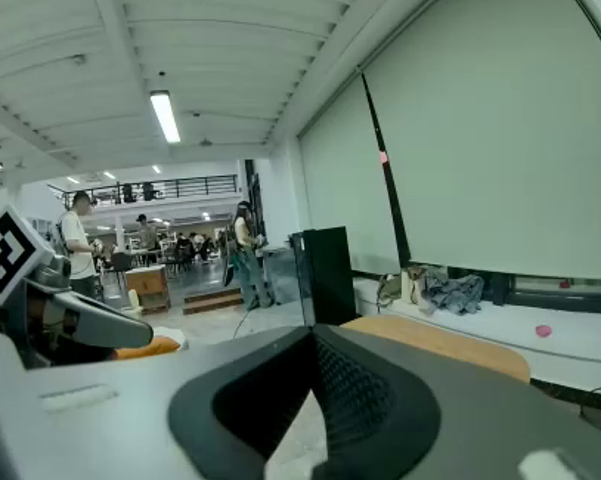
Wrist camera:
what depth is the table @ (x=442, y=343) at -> Looks like 0.87 m.
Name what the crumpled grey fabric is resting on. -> The white ledge by the window.
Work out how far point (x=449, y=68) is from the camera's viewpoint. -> The depth is 0.99 m.
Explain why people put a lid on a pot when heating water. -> A lid traps heat and steam, so the water boils faster.
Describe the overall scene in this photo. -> A wide-angle view shows a large indoor space with a white ceiling, an upper level with railings and big pale blinds on the right. Several people are standing or sitting in the background, with tables and chairs around them. Dark gripper parts fill the bottom of the foreground.
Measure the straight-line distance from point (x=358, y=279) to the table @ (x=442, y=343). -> It comes to 1.66 m.
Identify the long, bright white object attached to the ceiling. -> It is a ceiling light.
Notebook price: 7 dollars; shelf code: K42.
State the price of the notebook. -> 7 dollars.
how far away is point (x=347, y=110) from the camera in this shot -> About 2.07 m.
